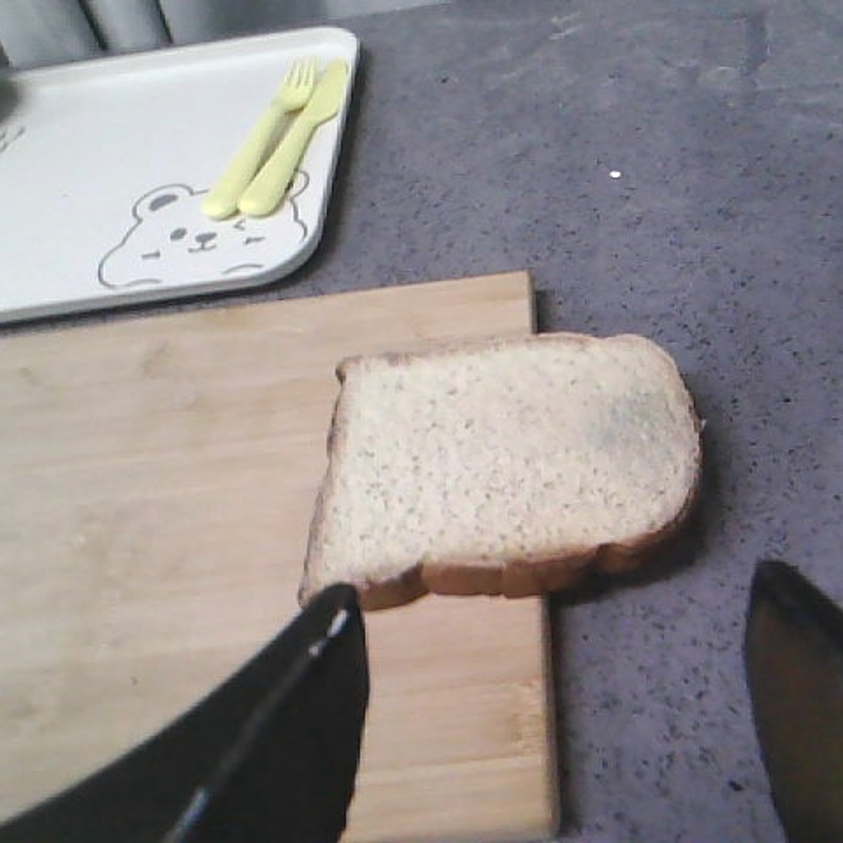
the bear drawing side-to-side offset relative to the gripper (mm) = 212 left
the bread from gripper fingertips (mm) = 191
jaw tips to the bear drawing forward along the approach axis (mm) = 380
